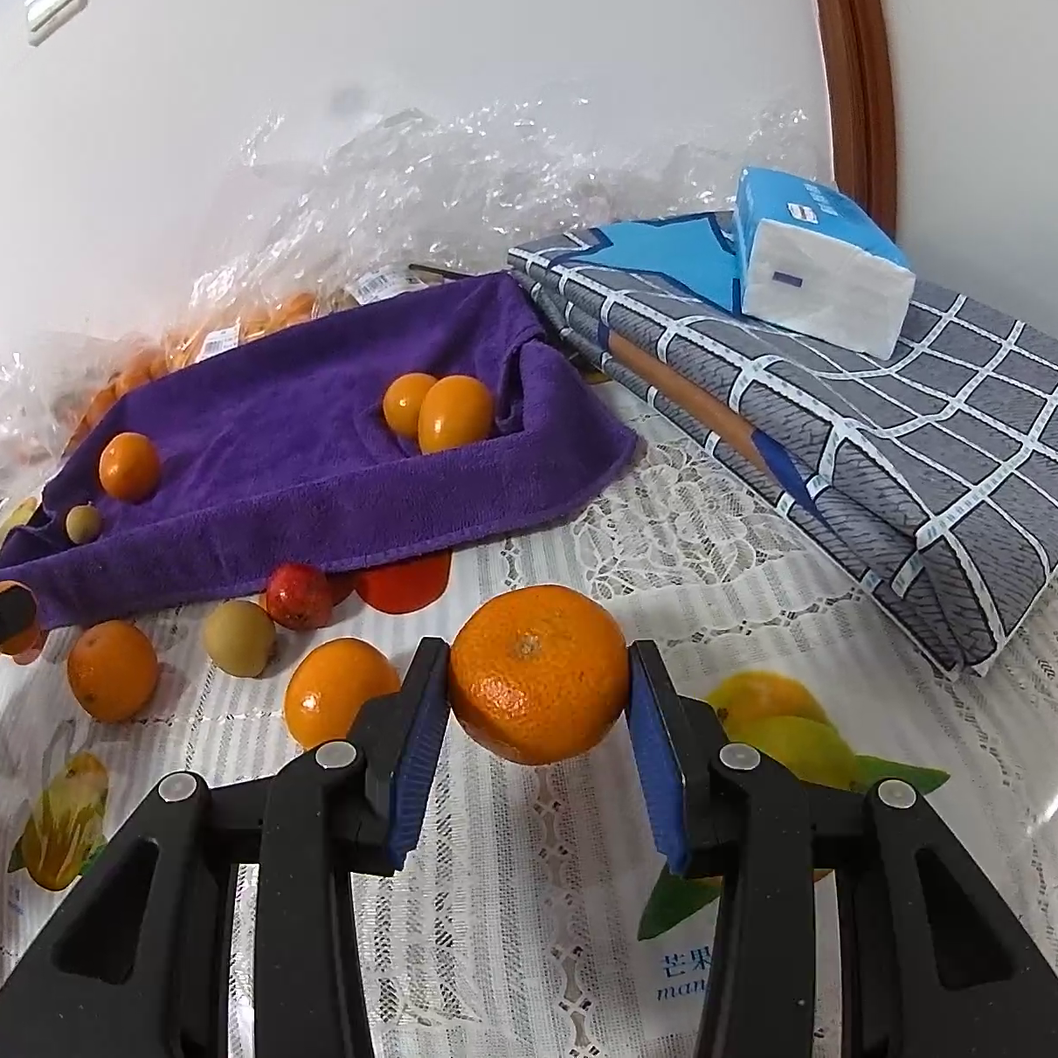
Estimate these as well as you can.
> Of the right or left border of the picture, which does the red fruit near (298, 595) sit nearer to?
left
> Would cropping away the left half of the photo leave the part of the folded grey checked cloth near (920, 446) in it?
yes
> If the left and right halves of the photo were swapped, would the part of the folded grey checked cloth near (920, 446) end up in the right half?
no
> To have a horizontal scan of the image reach the mandarin near (539, 673) before the tissue pack, should it begin at the left or right edge?
left
> Going left to right through the image, is the tan fruit near (238, 638) the first of the tissue pack and the tan fruit near (238, 638) you would count?
yes
> Treating the picture as a map oriented with north at the top, which is further south: the tan fruit near (238, 638) or the tissue pack?
the tan fruit
